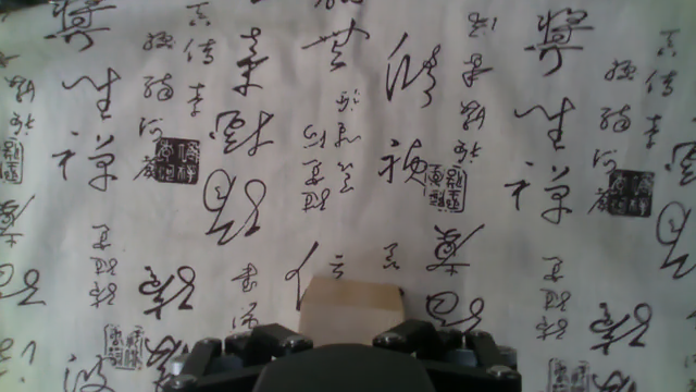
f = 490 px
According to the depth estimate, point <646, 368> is 329 mm from the camera.
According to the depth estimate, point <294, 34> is 324 mm from the camera.
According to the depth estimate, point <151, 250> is 337 mm from the camera.
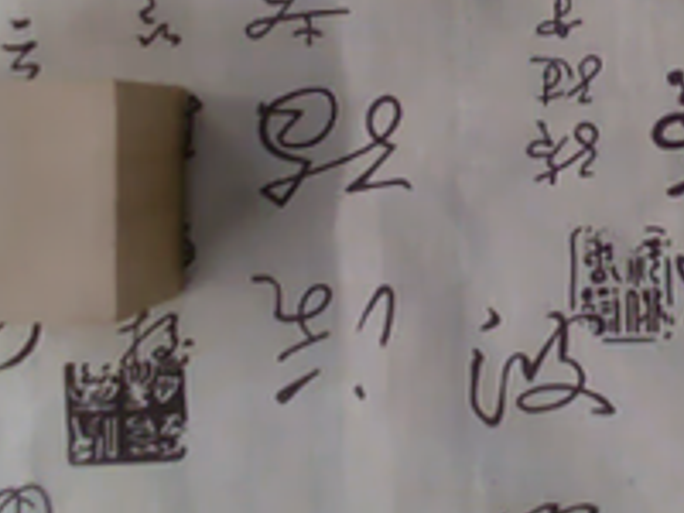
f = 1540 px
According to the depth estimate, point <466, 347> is 425 mm from the camera.
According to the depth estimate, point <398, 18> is 420 mm from the camera.
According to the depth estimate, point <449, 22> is 418 mm from the camera.
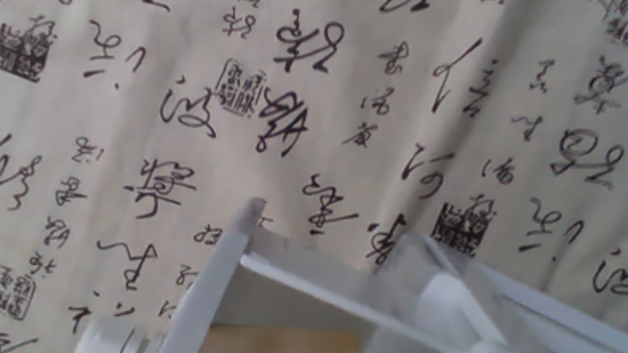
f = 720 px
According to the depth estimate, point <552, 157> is 463 mm from the camera.
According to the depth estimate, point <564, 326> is 456 mm from the camera.
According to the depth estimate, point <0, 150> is 458 mm from the camera.
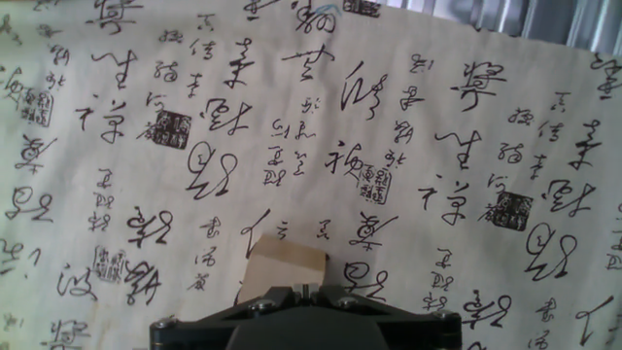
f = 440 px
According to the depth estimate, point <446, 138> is 376 mm from the camera.
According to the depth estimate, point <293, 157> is 382 mm from the camera.
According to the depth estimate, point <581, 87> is 368 mm from the camera.
